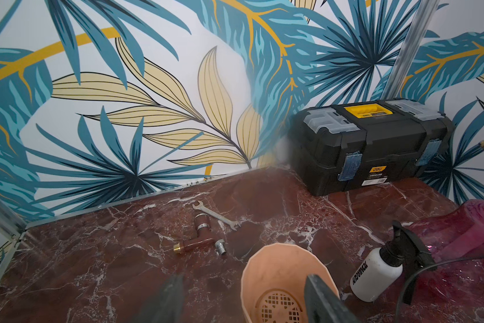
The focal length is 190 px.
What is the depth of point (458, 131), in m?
0.56
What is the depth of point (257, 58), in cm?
50.3
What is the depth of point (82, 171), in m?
0.50
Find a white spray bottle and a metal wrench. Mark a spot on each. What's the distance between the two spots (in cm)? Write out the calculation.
White spray bottle: at (380, 269), depth ≈ 31.8 cm
Metal wrench: at (199, 206), depth ≈ 53.4 cm
Gap across the image ≈ 35.0 cm
Depth gap = 53.4 - 31.8 = 21.6 cm
Straight-line distance = sqrt(gap across the image^2 + depth gap^2) = sqrt(35.0^2 + 21.6^2) = 41.1 cm
